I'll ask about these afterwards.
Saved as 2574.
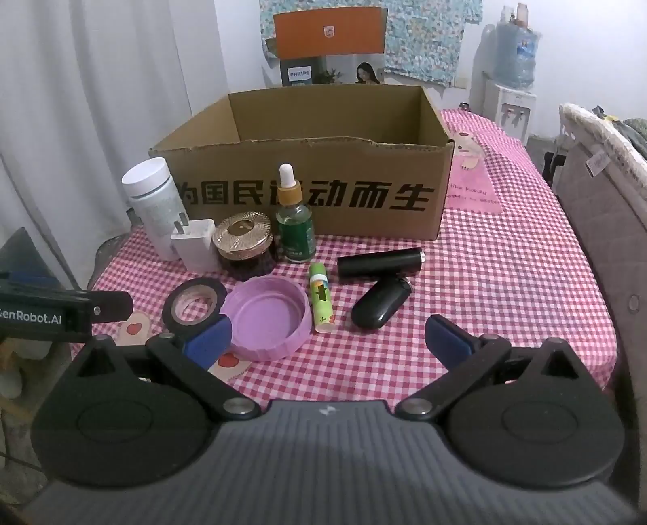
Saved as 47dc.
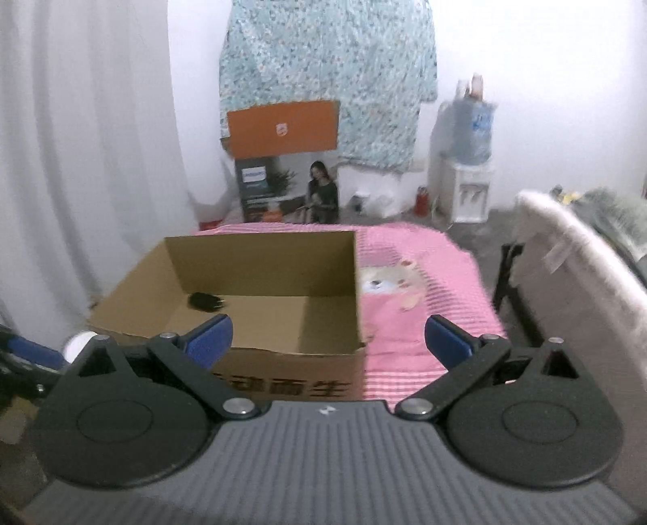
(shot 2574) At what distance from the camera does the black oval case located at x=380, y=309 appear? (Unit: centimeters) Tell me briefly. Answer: It's about 23.1 cm away.
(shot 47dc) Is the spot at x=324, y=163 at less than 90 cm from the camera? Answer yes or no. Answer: no
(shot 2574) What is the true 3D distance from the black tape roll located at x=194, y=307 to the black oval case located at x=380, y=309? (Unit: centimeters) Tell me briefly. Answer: roughly 16.5 cm
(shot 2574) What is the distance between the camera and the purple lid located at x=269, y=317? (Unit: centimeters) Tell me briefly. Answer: Estimated at 24.7 cm.
